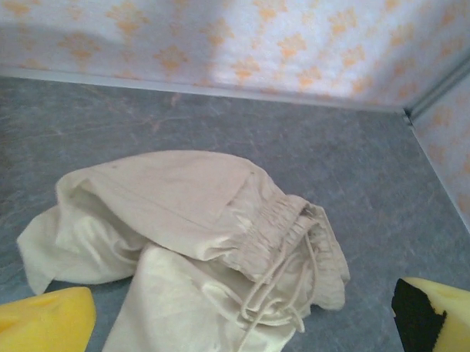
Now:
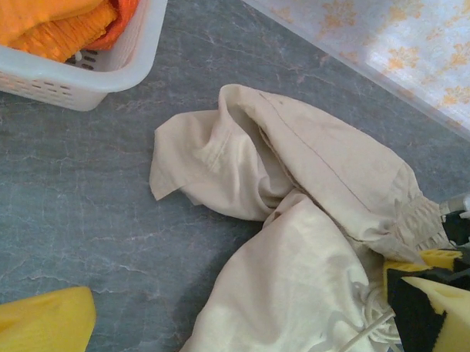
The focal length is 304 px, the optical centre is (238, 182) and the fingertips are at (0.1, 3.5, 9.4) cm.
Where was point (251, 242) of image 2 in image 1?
[127, 298]
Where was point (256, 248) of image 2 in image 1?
[130, 302]
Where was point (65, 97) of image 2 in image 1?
out of view
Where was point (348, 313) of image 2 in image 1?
[230, 320]
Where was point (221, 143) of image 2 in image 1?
[67, 232]
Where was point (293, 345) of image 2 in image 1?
out of view
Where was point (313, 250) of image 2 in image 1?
[175, 283]
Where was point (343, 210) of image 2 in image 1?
[178, 242]
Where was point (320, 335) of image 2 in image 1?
[215, 346]
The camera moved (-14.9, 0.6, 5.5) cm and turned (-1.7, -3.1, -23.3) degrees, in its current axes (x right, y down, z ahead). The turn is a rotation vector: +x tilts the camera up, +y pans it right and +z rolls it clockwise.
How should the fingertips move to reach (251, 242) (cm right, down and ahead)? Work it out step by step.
In image 1: (127, 298)
Lens distortion: small
Corrected for the turn = (127, 298) rotated by (1.7, 3.1, 23.3) degrees = (112, 237)
Shift in x = 112 - 251 = -139 px
Pixels from centre = 112 - 238 = -126 px
Depth = (focal length * move right - pixels from centre * move ahead) / shift = (304 * (-14.9) - (-126) * 5.5) / (-139) = (-4529.6 - (-693)) / (-139) = -3836.6 / (-139) = 27.6 cm
Right of the camera = (x - centre x) * depth / focal length = (251 - 238) * 27.6 / 304 = 1.2 cm
Down from the camera = (y - centre y) * depth / focal length = (242 - 182) * 27.6 / 304 = 5.4 cm
Offset = (right, down, depth) - fingertips = (1.2, 5.4, 27.6) - (0.1, 3.5, 9.4) = (1.1, 1.9, 18.2) cm
Between the fingers? no
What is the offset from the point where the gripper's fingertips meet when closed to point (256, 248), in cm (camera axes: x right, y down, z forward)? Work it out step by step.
In image 1: (130, 302)
Lens distortion: small
Corrected for the turn = (130, 302) rotated by (1.7, 3.1, 23.3) degrees = (113, 242)
Shift in x = 113 - 256 = -143 px
Pixels from centre = 113 - 238 = -125 px
Depth = (focal length * move right - pixels from centre * move ahead) / shift = (304 * (-14.9) - (-125) * 5.5) / (-143) = (-4529.6 - (-687.5)) / (-143) = -3842.1 / (-143) = 26.9 cm
Right of the camera = (x - centre x) * depth / focal length = (256 - 238) * 26.9 / 304 = 1.6 cm
Down from the camera = (y - centre y) * depth / focal length = (248 - 182) * 26.9 / 304 = 5.8 cm
Offset = (right, down, depth) - fingertips = (1.6, 5.8, 26.9) - (0.1, 3.5, 9.4) = (1.5, 2.3, 17.5) cm
Between the fingers? no
